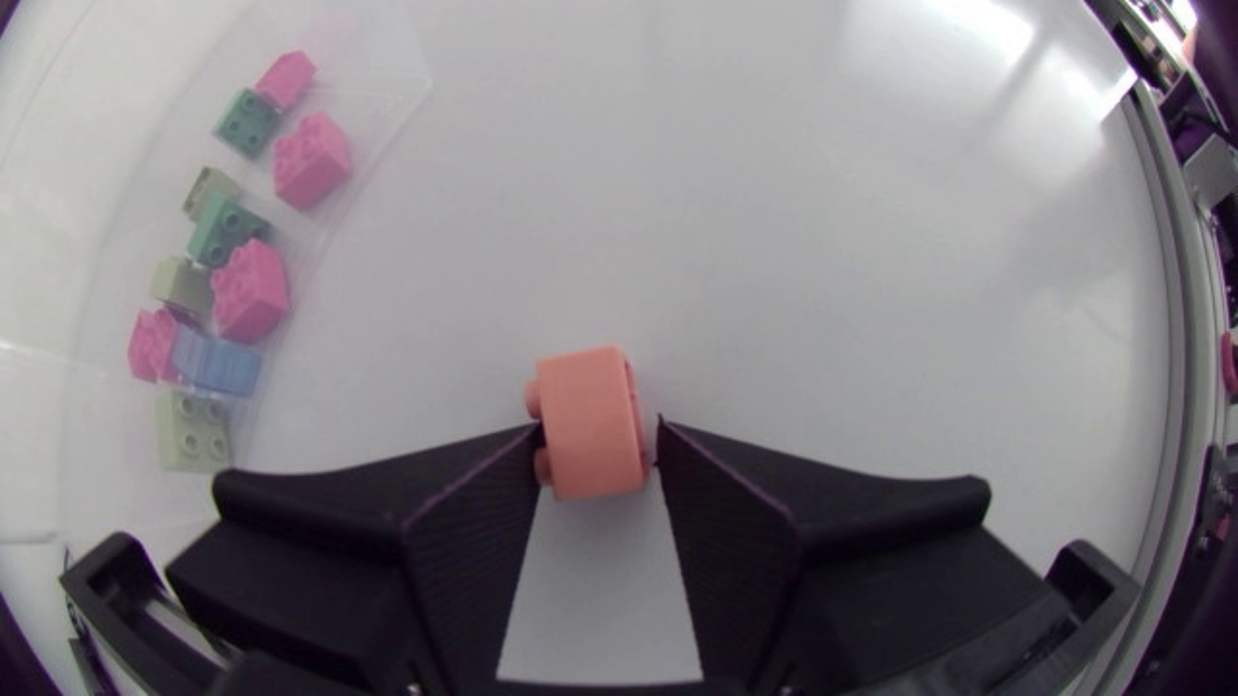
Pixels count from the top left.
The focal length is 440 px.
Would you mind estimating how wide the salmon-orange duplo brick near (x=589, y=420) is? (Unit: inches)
Approximately 0.8 in.
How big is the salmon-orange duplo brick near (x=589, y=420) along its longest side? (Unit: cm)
Approximately 3.2 cm.
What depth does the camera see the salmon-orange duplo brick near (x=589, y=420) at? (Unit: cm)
Approximately 9.0 cm.
